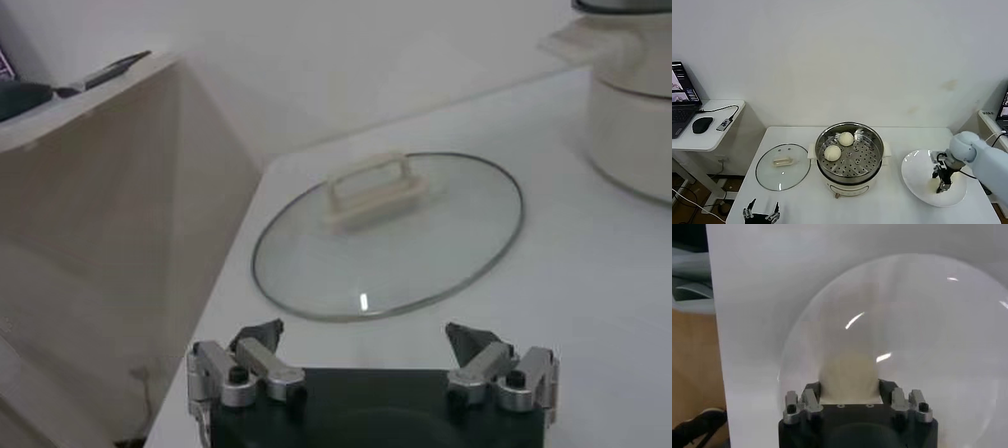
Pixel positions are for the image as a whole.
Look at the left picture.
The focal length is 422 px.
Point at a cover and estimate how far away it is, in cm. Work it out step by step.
Location: (389, 239)
Endpoints: (256, 282), (519, 188)
Apparent size = √((519 - 256)² + (282 - 188)²) = 279 px
True size ≈ 27.4 cm
Depth = focal length · true size / apparent size = 422 · 27.4 / 279 = 41.4 cm
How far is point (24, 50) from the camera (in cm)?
63.1
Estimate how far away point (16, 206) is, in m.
0.776
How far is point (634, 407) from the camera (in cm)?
21.8
